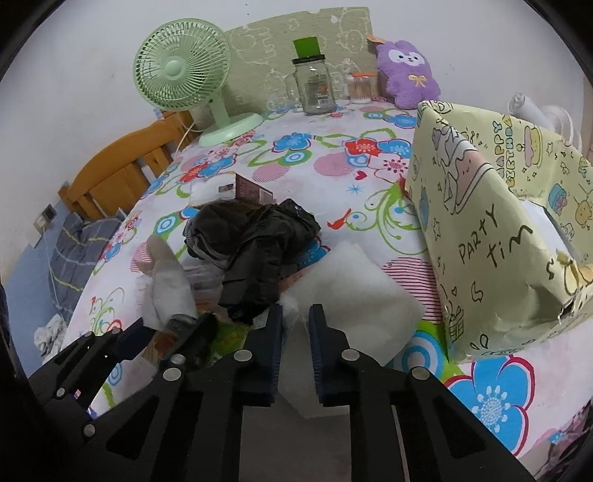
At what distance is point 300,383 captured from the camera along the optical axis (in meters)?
0.11

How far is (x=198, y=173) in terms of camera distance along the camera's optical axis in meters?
0.37

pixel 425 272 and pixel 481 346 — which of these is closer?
pixel 481 346

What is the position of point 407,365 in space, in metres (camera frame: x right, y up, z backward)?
(0.067, -0.066, -0.112)

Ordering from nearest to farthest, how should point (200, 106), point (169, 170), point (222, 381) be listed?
point (222, 381)
point (169, 170)
point (200, 106)

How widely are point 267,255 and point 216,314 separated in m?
0.07

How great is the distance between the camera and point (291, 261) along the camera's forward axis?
17.5 centimetres

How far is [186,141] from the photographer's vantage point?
58.4 cm

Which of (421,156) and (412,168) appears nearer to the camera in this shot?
(421,156)

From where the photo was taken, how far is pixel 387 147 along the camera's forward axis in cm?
27.6

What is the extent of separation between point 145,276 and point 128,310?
0.150 feet

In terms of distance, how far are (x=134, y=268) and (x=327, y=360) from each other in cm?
26.8

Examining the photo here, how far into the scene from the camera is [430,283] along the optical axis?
142mm

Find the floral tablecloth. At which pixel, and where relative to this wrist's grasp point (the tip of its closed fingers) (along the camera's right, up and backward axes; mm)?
[333, 167], offset (47, 144, -137)

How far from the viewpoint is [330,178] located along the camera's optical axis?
9.88 inches

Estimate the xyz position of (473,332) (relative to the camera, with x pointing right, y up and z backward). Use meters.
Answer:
(0.079, -0.035, -0.074)

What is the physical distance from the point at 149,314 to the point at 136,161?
820 millimetres

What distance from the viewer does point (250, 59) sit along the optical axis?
43.5 centimetres

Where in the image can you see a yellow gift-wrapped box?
(493, 230)
